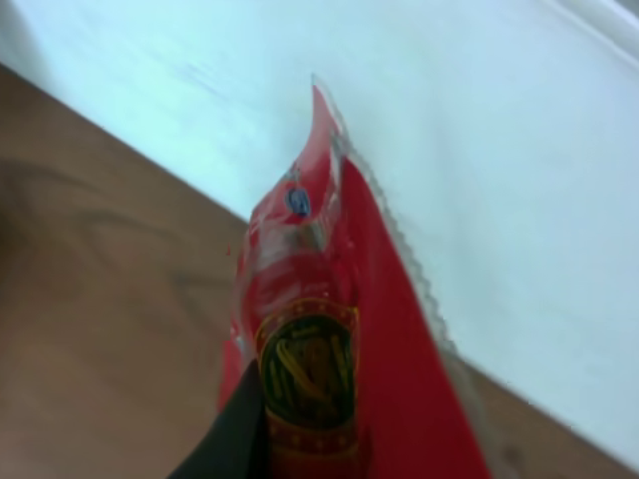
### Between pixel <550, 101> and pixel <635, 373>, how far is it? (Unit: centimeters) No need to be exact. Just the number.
32

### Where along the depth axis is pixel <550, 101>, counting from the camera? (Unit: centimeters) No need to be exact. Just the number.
28

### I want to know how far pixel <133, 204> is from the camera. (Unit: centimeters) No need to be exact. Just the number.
46

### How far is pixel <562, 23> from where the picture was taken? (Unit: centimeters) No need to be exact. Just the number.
25

